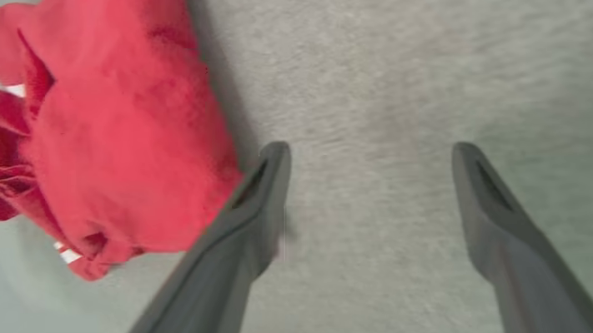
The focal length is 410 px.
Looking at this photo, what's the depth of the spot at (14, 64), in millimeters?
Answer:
269mm
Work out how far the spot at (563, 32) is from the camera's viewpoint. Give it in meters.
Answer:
0.087m
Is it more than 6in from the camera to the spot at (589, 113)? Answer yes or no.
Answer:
no
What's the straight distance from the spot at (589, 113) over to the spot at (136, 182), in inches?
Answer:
6.5in
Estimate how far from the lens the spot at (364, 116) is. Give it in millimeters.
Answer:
133mm
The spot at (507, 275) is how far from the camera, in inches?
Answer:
2.7in
